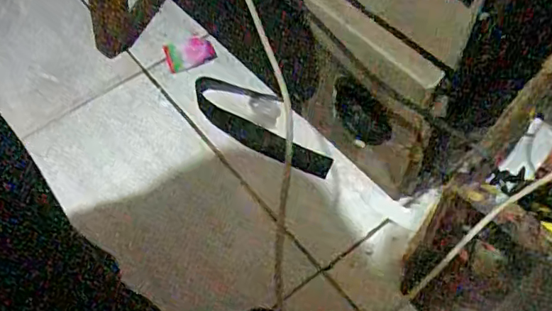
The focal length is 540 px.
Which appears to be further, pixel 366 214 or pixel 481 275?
pixel 366 214

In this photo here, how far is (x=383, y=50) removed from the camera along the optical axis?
526mm

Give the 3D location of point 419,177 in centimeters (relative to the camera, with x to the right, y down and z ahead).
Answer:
(17.1, 2.6, 64.6)

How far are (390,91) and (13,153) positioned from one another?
1.260 ft

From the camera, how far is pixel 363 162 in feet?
2.275

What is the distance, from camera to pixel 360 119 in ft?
2.074

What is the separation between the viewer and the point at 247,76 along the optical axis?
33.23 inches

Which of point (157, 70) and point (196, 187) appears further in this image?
point (157, 70)

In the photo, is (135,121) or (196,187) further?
(135,121)

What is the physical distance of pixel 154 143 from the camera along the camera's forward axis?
2.579 ft

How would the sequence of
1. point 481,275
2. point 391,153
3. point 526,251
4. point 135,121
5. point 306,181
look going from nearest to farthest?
1. point 526,251
2. point 481,275
3. point 391,153
4. point 306,181
5. point 135,121

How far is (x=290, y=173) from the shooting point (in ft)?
2.349

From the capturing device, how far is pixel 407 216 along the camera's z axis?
672 mm

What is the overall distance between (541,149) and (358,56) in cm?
32.3

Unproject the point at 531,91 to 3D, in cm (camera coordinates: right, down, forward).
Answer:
(24.2, -6.0, 51.4)

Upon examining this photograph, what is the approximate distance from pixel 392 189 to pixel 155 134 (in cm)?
34.6

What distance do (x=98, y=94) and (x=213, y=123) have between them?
8.13 inches

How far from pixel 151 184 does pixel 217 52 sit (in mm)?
257

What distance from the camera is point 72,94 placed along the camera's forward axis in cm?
84.0

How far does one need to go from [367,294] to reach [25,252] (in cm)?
43.1

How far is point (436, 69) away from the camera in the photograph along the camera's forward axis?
19.64 inches

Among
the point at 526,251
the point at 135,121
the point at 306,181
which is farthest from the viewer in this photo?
the point at 135,121

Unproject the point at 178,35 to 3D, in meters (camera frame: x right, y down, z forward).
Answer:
(-0.167, -0.206, 0.930)
